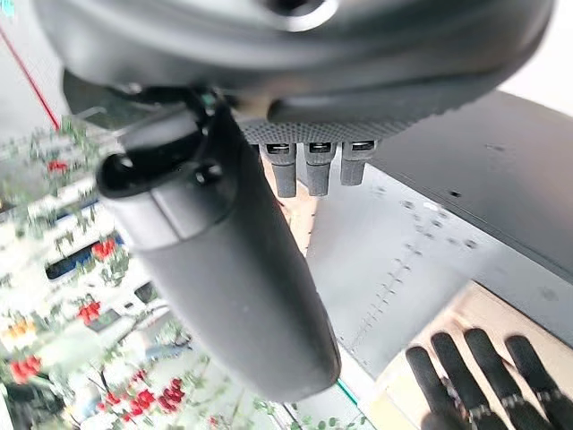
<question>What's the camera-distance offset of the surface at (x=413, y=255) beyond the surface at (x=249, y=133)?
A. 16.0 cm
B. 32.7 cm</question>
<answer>B.</answer>
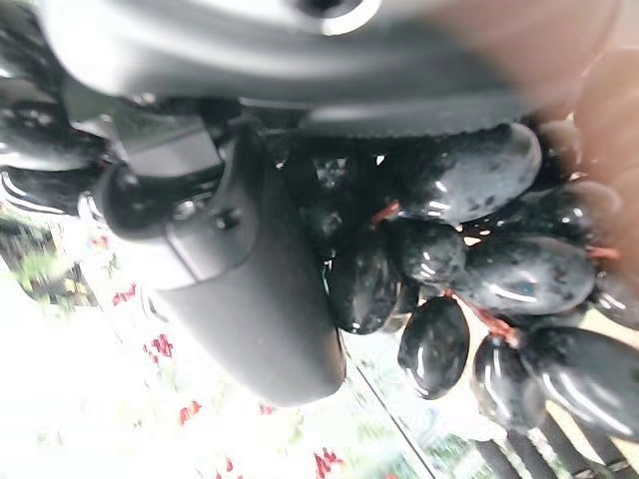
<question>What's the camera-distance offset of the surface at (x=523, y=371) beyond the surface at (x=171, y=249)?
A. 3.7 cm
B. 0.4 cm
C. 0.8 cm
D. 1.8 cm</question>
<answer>A.</answer>
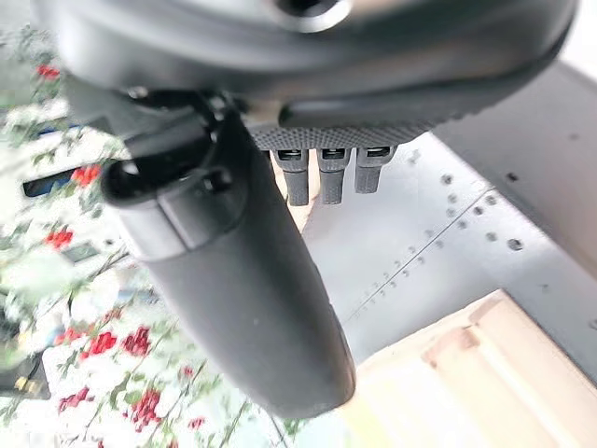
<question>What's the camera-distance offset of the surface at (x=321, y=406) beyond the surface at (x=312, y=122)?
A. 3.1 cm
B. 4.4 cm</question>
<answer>B.</answer>
